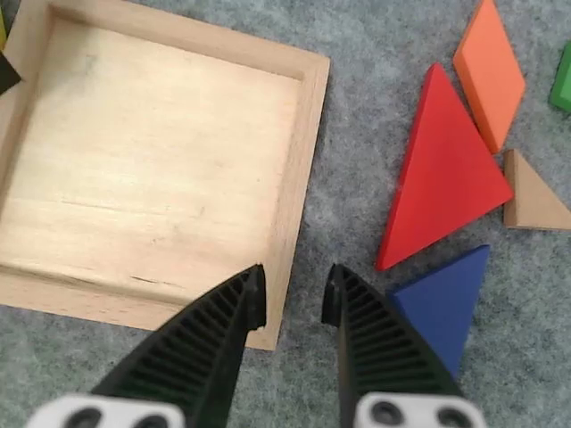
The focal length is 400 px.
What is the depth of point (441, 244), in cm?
17.7
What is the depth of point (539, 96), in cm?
19.5
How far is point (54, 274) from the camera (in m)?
0.151
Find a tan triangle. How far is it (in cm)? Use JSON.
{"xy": [533, 196], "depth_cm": 17.7}
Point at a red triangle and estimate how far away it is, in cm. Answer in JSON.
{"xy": [446, 169], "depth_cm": 17.2}
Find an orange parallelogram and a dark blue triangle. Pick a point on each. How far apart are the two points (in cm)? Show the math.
Orange parallelogram: pixel (490, 71), depth ≈ 18.4 cm
Dark blue triangle: pixel (446, 299), depth ≈ 16.4 cm
Difference across the image ≈ 10.3 cm
Depth difference = 18.4 - 16.4 = 2.0 cm
Distance = √(difference across the image² + depth difference²) = √(10.3² + 2.0²) = 10.5 cm
